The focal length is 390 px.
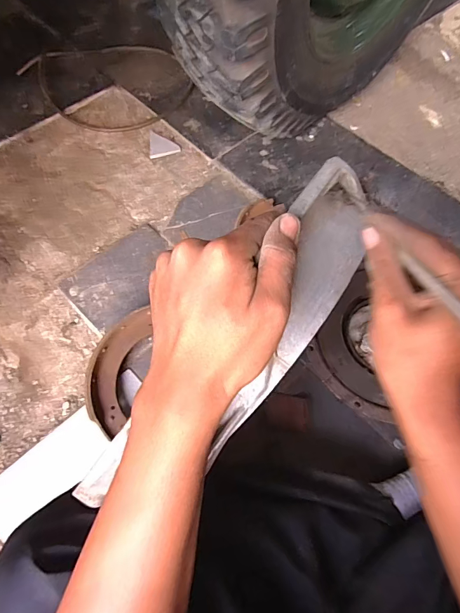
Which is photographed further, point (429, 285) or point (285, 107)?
point (285, 107)

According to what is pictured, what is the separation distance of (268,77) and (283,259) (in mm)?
500

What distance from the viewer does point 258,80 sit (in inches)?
23.41

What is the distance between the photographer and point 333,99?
30.79 inches

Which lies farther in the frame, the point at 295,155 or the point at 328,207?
the point at 295,155

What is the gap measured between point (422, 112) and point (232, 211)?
564mm

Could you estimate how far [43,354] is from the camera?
62.6 centimetres

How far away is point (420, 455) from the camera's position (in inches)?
10.61

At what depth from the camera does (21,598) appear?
270 mm

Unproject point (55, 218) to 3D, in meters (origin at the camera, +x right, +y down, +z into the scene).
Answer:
(-0.336, -0.169, 0.744)

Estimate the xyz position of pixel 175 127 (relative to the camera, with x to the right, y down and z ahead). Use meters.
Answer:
(-0.118, -0.390, 0.841)

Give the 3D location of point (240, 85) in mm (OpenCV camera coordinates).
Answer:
(16, -333, 583)

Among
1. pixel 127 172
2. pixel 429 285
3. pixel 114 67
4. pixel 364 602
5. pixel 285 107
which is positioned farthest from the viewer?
pixel 114 67

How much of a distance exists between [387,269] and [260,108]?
495 mm

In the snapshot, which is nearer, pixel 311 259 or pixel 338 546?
pixel 311 259

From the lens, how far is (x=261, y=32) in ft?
1.71

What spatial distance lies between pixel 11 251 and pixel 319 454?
2.059 ft

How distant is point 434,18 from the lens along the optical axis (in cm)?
111.6

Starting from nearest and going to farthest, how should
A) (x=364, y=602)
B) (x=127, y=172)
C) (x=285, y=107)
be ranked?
(x=364, y=602), (x=285, y=107), (x=127, y=172)

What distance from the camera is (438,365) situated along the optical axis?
9.77 inches

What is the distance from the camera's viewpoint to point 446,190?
31.71 inches

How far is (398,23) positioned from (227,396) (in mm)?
953

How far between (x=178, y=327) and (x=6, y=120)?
84.7 cm
